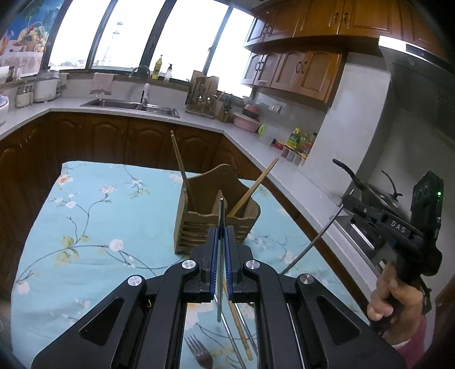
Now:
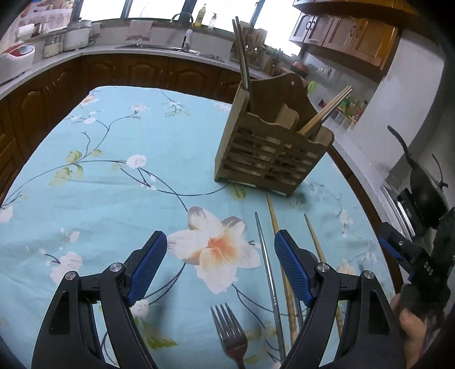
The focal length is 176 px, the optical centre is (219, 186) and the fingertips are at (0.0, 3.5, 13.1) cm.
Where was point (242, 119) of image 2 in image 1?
[185, 217]
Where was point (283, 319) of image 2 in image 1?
[237, 341]
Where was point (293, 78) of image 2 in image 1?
[225, 170]
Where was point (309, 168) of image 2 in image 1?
[245, 234]
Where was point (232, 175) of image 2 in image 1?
[187, 249]
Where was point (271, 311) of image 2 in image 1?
[226, 337]
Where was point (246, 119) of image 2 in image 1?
[188, 216]
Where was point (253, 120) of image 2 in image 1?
[193, 216]
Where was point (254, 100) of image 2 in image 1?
[194, 194]
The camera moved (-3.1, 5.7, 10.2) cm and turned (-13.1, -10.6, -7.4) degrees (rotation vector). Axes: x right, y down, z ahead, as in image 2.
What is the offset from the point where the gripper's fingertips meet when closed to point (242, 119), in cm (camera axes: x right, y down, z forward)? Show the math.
In image 1: (185, 217)
Lens distortion: small
Corrected for the turn = (185, 217) rotated by (13.1, 10.6, 7.4) degrees = (217, 174)
Parallax in y = 174 - 119 = 55 px
Pixels from centre = 174 - 186 = -12 px
Depth = (focal length × move down - pixels from centre × move ahead) / parallax = (176 × 5.7 - (-12) × 10.2) / 55 = (1003.2 - (-122.4)) / 55 = 1125.6 / 55 = 20.5 cm
Right of the camera ≈ 2.8 cm
Down from the camera ≈ -8.2 cm
From the fingertips = (right, down, depth) - fingertips = (2.8, -8.2, 20.5) - (0.0, 3.5, 13.1) = (2.8, -11.7, 7.4) cm
Between the fingers? no
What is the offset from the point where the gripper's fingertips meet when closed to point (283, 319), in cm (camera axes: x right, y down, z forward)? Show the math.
In image 1: (237, 341)
Lens distortion: too large to triangulate
Depth by eye ≈ 14.8 cm
Right of the camera ≈ 7.3 cm
Down from the camera ≈ 15.2 cm
From the fingertips = (right, down, depth) - fingertips = (7.3, 15.2, 14.8) - (0.0, 3.5, 13.1) = (7.3, 11.7, 1.7) cm
Between the fingers? no
